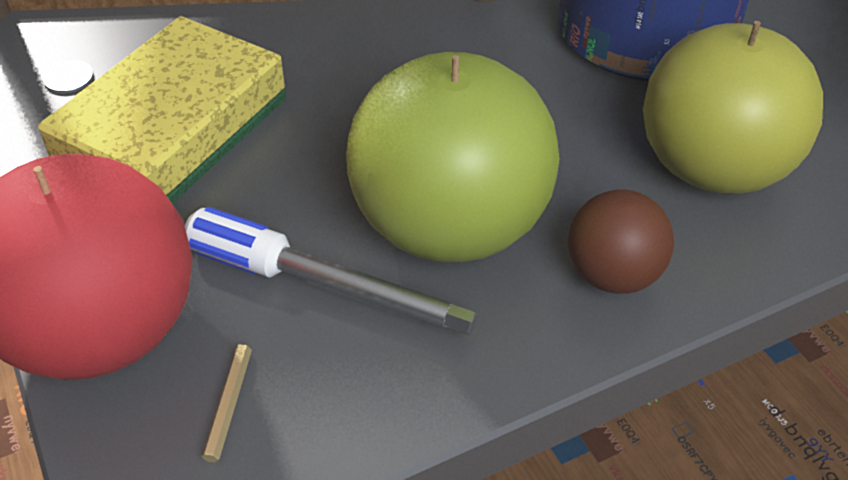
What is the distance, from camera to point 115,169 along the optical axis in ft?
1.096

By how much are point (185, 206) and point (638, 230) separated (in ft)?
0.618

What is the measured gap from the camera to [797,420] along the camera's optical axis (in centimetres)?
115.6

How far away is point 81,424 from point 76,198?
8.3 cm

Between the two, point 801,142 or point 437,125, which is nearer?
point 437,125

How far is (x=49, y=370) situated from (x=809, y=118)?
0.294 m

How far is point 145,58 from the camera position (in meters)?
0.441

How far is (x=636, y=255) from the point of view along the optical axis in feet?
1.170

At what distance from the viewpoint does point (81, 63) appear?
1.567ft

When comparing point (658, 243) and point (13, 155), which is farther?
point (13, 155)

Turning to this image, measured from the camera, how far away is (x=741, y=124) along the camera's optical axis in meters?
0.376

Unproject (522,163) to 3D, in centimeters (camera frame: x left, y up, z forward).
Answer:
(-3.5, 2.7, 34.9)

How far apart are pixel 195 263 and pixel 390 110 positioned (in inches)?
4.17

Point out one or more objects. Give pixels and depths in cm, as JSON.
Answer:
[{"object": "sponge", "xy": [171, 105], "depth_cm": 41.9}]

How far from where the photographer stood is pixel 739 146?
14.93 inches

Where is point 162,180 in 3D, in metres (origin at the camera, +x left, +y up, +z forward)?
(0.107, 0.024, 0.403)

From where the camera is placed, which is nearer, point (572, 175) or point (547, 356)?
point (547, 356)

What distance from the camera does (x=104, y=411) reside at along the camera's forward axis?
34.8 cm
